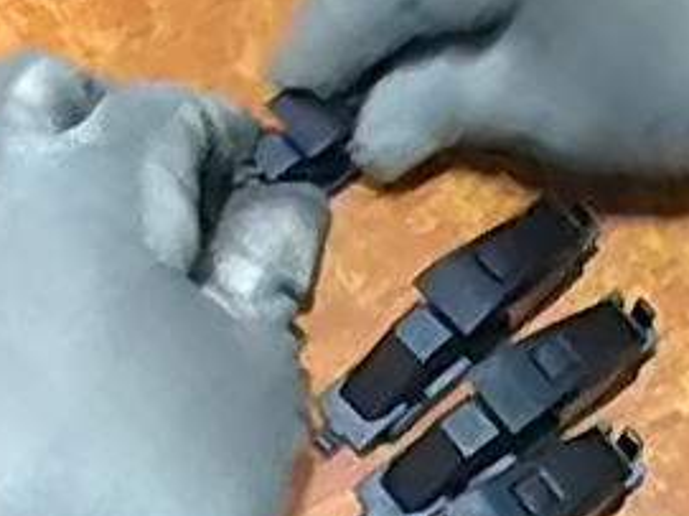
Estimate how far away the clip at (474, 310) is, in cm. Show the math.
Edge pixels: (317, 440), (582, 205)
True size ~ 8.0 cm
Size in the image = sqrt((582 - 317)**2 + (440 - 205)**2) = 354 px
Focal length ~ 1490 px
Distance = focal length * true size / size in the image = 1490 * 8.0 / 354 = 33.7 cm
